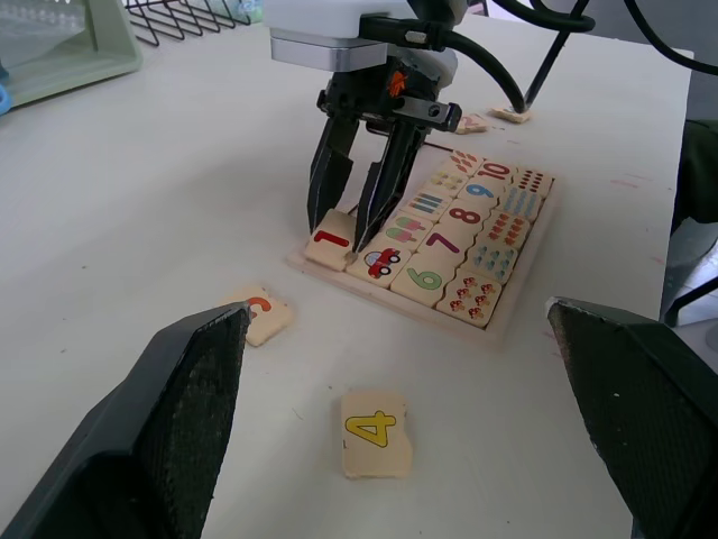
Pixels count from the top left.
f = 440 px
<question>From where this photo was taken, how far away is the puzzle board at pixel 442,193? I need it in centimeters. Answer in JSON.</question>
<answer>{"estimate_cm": 32.3}</answer>
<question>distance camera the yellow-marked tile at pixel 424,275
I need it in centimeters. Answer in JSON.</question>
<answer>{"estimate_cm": 25.6}</answer>
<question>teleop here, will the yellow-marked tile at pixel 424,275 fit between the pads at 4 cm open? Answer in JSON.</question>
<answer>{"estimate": true}</answer>
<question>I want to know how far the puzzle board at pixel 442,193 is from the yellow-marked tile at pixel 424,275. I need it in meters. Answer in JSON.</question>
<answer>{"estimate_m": 0.092}</answer>
